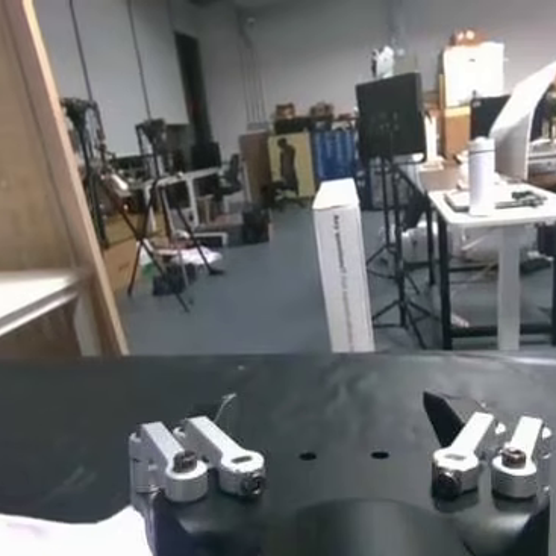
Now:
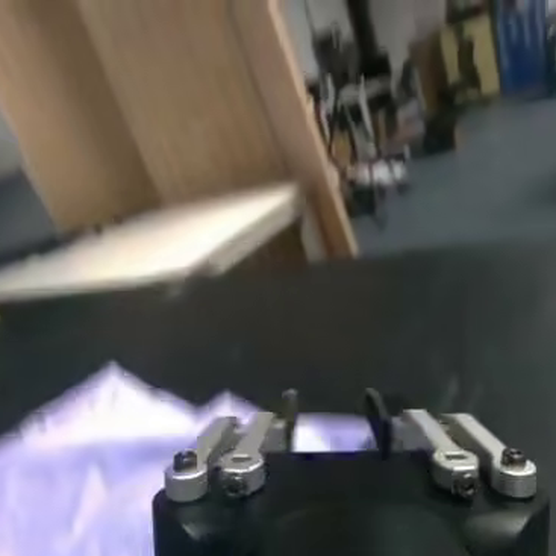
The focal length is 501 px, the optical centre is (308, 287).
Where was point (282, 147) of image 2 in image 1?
[70, 233]
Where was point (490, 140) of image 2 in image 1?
[297, 239]
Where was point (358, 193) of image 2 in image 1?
[167, 274]
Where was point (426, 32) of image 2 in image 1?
[257, 131]
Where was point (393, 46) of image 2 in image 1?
[225, 138]
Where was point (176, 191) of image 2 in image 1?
out of view
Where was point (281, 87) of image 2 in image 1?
[65, 185]
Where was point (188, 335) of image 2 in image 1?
out of view
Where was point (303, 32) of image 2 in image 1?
[138, 110]
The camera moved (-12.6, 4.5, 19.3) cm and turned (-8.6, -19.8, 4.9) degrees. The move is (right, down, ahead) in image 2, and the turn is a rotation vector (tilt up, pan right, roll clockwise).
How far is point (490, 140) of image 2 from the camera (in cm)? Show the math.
Match in image 1: (297, 239)
Lens distortion: small
Without the rotation = (297, 239) rotated by (8.6, 19.8, -4.9) degrees = (470, 149)
Shift in x = 470 − 490 = -20 px
Pixels from centre = 470 − 308 = 162 px
Depth = (focal length × move right − pixels from centre × move ahead) / shift = (501 × (-12.6) − 162 × 19.3) / (-20) = (-6312.6 − 3126.6) / (-20) = -9439.2 / (-20) = 472.0 cm
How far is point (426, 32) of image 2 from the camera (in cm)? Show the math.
Match in image 1: (257, 131)
Lens distortion: small
Without the rotation = (257, 131) rotated by (8.6, 19.8, -4.9) degrees = (417, 37)
Shift in x = 417 − 426 = -9 px, too small to triangulate
Estimated depth ≈ 662.7 cm
